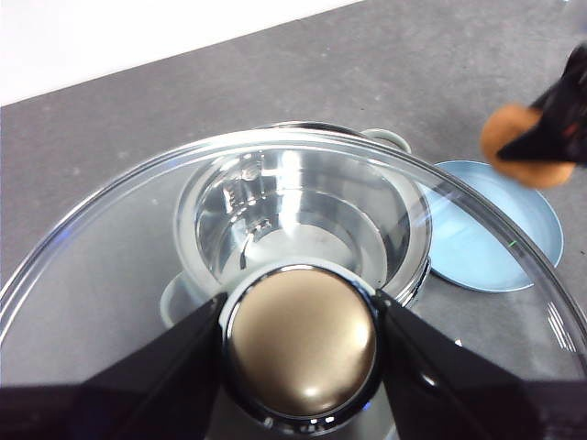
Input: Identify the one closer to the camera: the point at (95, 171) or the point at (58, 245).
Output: point at (58, 245)
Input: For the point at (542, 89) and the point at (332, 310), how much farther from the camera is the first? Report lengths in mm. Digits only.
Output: 608
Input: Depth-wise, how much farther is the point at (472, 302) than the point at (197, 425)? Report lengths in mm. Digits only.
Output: 380
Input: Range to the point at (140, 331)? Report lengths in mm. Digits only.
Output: 460
